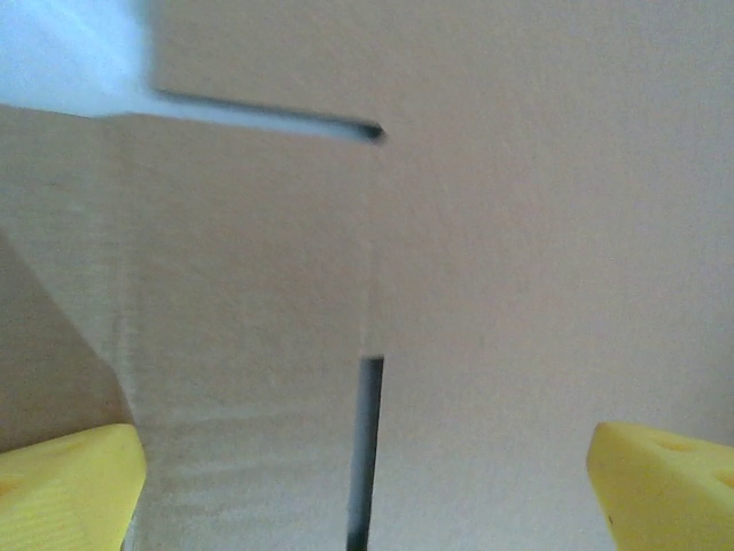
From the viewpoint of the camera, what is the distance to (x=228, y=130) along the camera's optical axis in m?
0.09

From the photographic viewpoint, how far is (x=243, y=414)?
0.342 feet

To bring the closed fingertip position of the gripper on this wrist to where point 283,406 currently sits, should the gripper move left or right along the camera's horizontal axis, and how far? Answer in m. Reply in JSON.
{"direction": "left", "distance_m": 0.019}

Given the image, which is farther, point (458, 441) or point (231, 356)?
point (458, 441)

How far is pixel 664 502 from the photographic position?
2.81 inches

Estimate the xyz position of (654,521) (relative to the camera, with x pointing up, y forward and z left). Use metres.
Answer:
(-0.041, 0.074, -0.049)

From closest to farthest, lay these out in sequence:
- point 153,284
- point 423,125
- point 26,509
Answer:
point 26,509, point 153,284, point 423,125

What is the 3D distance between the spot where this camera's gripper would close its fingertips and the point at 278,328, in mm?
33

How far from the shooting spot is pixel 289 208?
101 millimetres

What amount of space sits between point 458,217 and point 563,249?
45 mm

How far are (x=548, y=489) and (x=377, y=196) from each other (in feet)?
0.42

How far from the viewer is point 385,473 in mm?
126

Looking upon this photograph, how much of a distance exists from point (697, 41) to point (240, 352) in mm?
184

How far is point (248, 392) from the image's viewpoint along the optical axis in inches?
4.09

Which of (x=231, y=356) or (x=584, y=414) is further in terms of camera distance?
(x=584, y=414)

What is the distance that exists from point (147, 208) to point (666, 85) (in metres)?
0.17

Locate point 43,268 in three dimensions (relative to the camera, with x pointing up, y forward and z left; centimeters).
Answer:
(0.2, 8.2, 5.8)

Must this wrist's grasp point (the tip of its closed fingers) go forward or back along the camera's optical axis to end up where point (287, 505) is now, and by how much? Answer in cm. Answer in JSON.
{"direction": "forward", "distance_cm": 2.1}

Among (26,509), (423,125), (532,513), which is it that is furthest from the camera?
(532,513)

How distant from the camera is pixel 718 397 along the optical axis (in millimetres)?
209

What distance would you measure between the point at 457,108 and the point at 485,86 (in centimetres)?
1.1

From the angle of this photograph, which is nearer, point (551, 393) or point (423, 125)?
point (423, 125)

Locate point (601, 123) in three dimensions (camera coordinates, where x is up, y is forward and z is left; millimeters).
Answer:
(49, 142, -76)

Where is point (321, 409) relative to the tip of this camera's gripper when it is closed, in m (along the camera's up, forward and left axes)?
(0.002, 0.021, 0.011)

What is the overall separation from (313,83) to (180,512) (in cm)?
10.1

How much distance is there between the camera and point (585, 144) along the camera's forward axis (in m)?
0.14

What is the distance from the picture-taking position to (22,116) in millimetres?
77
